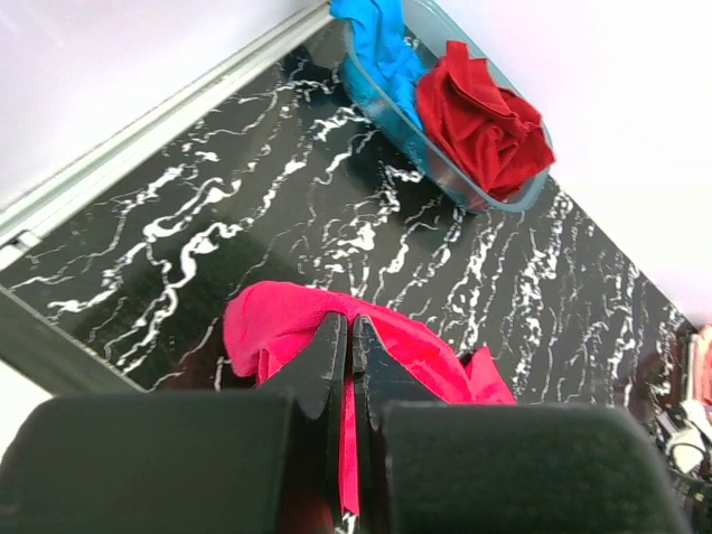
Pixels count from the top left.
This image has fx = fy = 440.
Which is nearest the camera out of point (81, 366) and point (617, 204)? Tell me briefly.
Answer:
Of the two, point (81, 366) and point (617, 204), the one nearest the camera is point (81, 366).
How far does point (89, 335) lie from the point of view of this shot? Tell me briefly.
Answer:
Point (89, 335) appears at a camera distance of 37.1 centimeters.
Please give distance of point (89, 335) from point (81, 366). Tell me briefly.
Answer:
The actual distance between point (89, 335) and point (81, 366) is close to 2.6 centimeters.
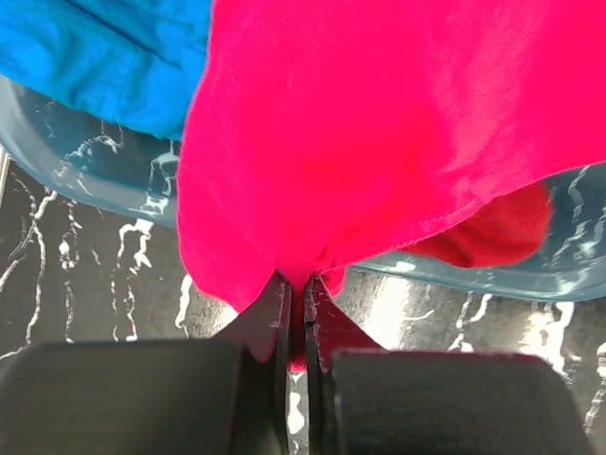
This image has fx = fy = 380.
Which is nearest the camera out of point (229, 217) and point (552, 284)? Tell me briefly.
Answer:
Of the two, point (229, 217) and point (552, 284), the one nearest the camera is point (229, 217).
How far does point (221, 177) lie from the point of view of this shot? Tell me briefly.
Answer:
Point (221, 177) appears at a camera distance of 12.3 centimeters.
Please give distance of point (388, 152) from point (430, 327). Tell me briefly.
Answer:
The actual distance between point (388, 152) and point (430, 327) is close to 18.1 centimeters.
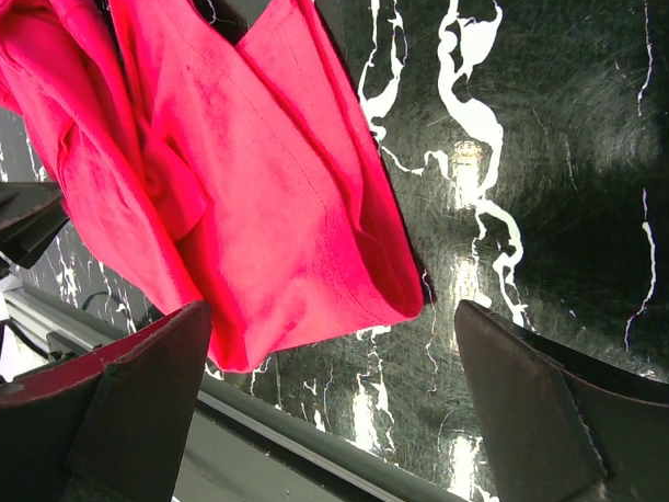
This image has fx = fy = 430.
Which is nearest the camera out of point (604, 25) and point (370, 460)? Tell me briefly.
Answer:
Of the two, point (604, 25) and point (370, 460), the one nearest the camera is point (604, 25).
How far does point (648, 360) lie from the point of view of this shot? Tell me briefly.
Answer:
Point (648, 360) appears at a camera distance of 13.9 centimeters.
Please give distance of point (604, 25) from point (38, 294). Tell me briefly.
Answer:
The actual distance between point (604, 25) and point (38, 294) is close to 69.0 centimeters.
